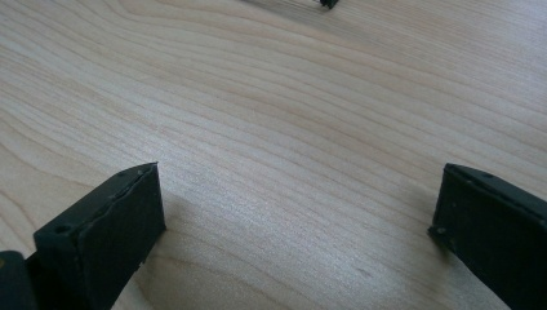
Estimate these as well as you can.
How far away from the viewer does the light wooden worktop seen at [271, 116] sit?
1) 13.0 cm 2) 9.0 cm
1
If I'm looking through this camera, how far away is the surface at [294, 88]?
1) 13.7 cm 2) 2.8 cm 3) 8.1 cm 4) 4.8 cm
1
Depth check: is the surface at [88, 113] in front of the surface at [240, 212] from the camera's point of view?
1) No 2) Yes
1
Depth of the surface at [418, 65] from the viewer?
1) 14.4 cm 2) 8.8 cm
1
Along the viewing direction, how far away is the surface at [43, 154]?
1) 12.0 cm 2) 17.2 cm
1
